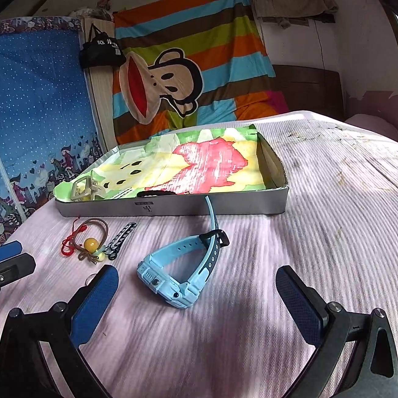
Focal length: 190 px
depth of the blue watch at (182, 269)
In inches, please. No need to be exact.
6 in
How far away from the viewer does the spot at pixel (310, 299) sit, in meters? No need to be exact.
0.07 m
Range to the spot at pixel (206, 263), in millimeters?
141 mm
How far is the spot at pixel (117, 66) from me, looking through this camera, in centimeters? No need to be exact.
116 cm
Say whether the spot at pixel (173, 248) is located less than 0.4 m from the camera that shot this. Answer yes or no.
yes
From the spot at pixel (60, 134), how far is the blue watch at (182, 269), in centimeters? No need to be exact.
109 cm
